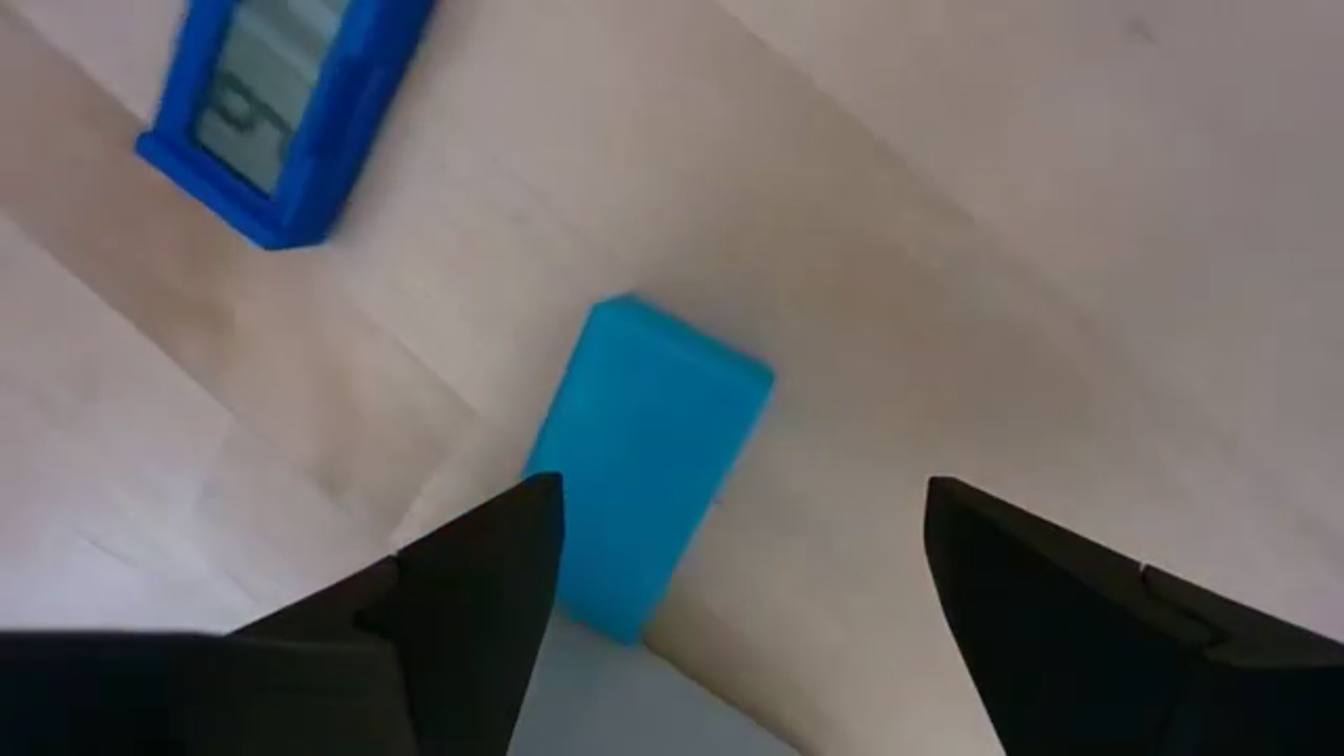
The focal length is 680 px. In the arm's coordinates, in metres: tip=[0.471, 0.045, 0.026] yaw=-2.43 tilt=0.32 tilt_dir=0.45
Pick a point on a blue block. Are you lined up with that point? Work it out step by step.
Blue block: at (660, 397)
Going straight down, the gripper lands at: (771, 446)
Error right in the image ≈ -0.018 m
Error up in the image ≈ 0.013 m
Image right, in the arm's axes = (cos(yaw), sin(yaw)) = (cos(-2.43), sin(-2.43)) = (-0.757, -0.653)
Image up, in the arm's axes = (-sin(yaw), cos(yaw)) = (0.653, -0.757)
Move = error right · image right + error up · image up = -0.018 · (-0.757, -0.653) + 0.013 · (0.653, -0.757) = (0.022, 0.002) m
Goal = tip + move = (0.471, 0.045) + (0.022, 0.002) = (0.493, 0.047) m
Distance to move = √(0.022² + 0.002²) = 0.022 m
Lined up (within 0.02 m)? 0.022 ≥ 0.02, so no
